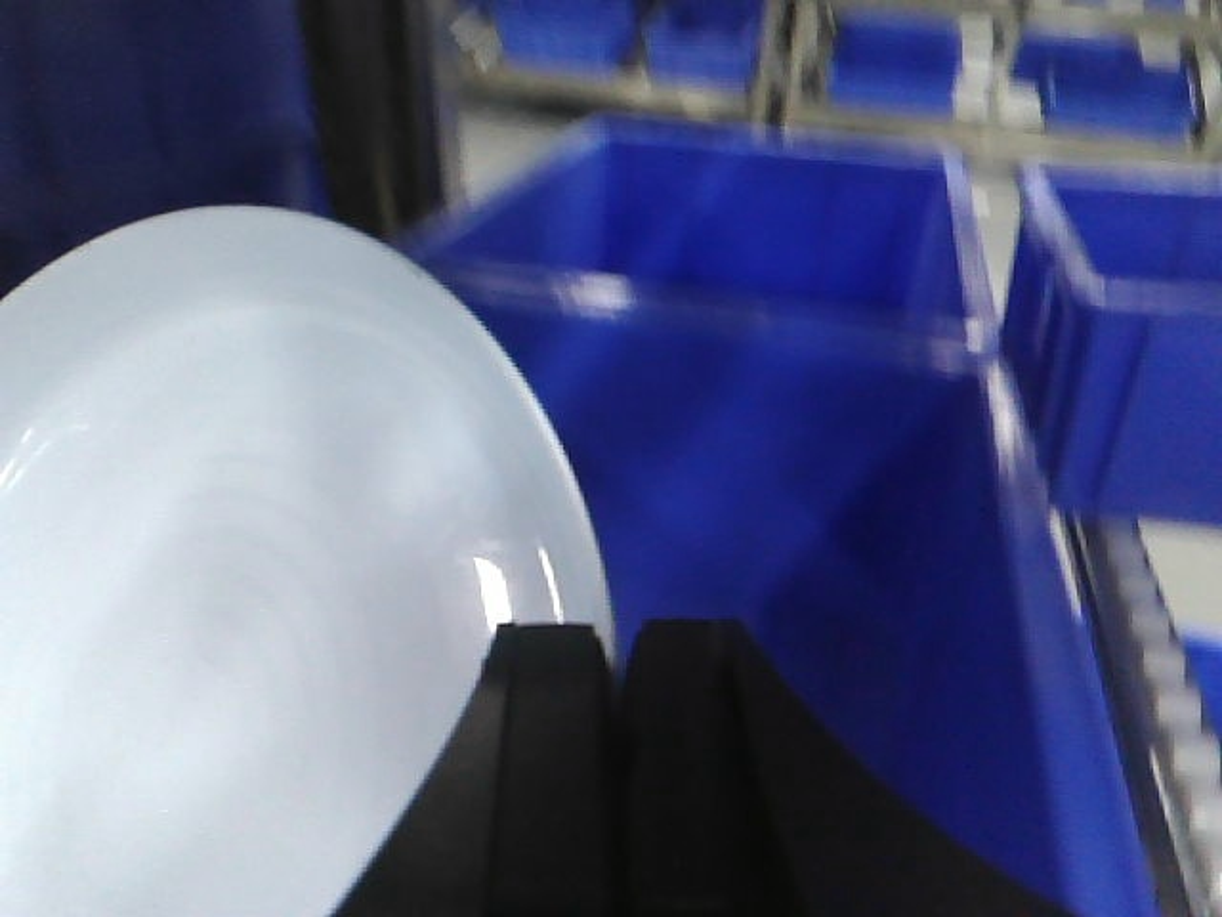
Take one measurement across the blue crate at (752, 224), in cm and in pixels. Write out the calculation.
Actual size ≈ 33.8 cm
Opposite edges: (497, 196), (979, 250)
Apparent size = √((979 − 497)² + (250 − 196)²) = 485 px
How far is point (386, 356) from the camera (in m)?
0.16
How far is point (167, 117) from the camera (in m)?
0.70
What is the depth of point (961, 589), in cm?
37.7
